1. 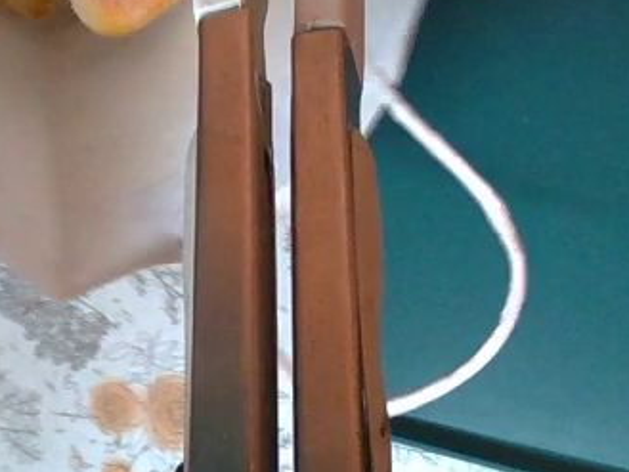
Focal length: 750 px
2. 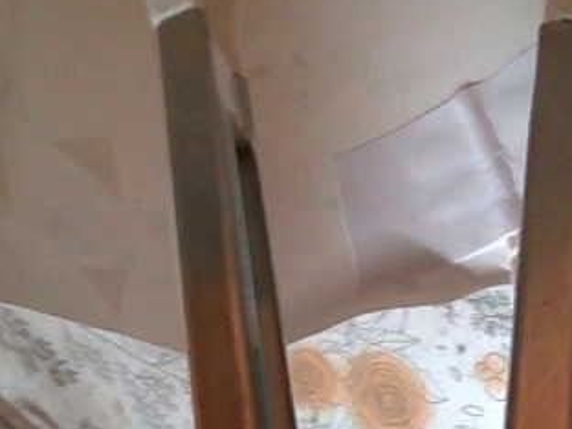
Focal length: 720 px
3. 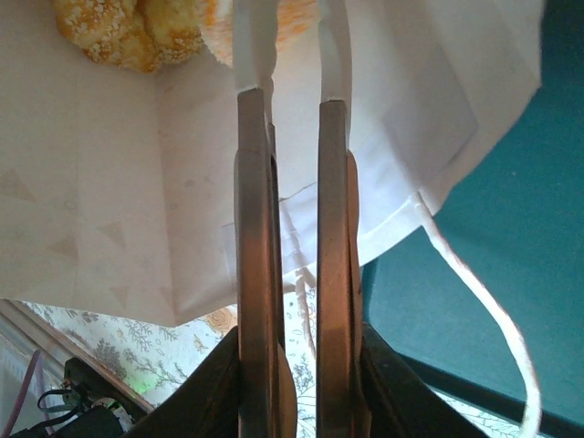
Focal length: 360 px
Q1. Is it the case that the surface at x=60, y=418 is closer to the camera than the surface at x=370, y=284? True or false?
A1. False.

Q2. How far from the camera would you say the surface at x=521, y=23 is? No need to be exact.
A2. 18cm.

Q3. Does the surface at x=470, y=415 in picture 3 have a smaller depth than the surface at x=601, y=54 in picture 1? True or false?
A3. True.

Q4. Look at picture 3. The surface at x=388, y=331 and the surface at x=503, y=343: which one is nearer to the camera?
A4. The surface at x=503, y=343.

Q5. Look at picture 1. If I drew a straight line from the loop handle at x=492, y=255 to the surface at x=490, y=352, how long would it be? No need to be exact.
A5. 4cm.

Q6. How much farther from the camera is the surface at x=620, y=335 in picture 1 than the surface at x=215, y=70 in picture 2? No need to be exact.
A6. 20cm.

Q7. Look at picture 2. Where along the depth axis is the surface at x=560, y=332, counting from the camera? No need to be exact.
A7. 7cm.

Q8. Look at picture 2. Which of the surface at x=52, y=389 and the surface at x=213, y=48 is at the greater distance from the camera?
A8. The surface at x=52, y=389.

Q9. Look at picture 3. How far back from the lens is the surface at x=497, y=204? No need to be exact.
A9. 20cm.

